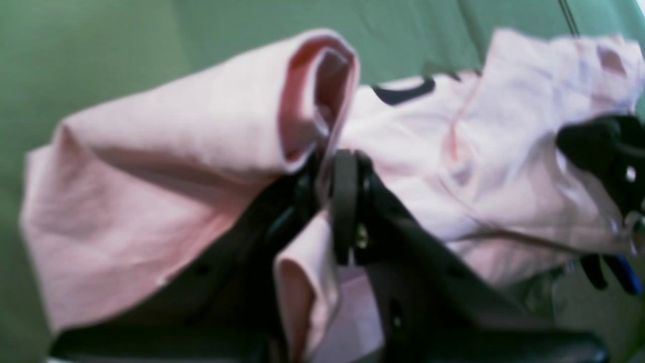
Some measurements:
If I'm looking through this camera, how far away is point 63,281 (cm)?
14.3 centimeters from the camera.
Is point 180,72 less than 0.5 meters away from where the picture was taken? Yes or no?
Yes.
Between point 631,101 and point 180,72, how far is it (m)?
Close to 0.371 meters.
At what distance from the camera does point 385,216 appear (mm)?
83 millimeters, roughly.
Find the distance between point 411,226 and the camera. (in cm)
7.8 centimeters.
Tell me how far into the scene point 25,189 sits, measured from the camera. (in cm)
It's about 16.5 centimeters away.
